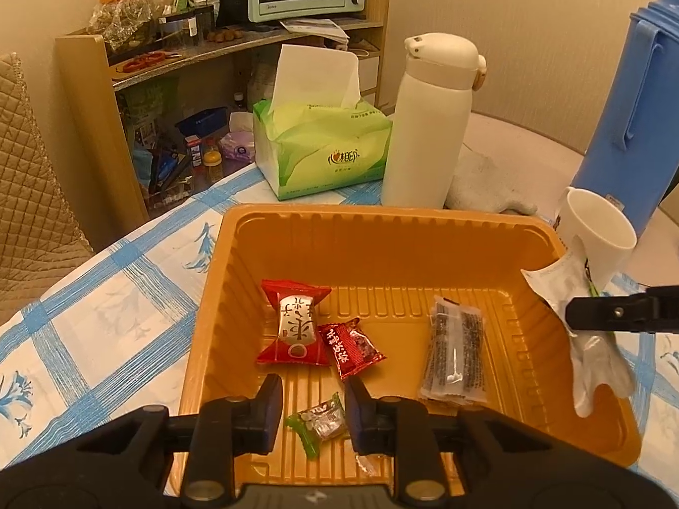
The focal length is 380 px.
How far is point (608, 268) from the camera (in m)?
0.263
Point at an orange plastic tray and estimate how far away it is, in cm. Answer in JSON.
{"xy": [385, 261], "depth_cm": 29.7}
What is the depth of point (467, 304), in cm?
30.1
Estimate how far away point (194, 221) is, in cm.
36.2
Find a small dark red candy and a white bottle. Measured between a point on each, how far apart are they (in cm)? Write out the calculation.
Small dark red candy: pixel (354, 353), depth ≈ 25.4 cm
White bottle: pixel (444, 65), depth ≈ 24.8 cm
Difference across the image ≈ 23.3 cm
Depth difference = 25.4 - 24.8 = 0.6 cm
Distance = √(difference across the image² + depth difference²) = √(23.3² + 0.6²) = 23.3 cm
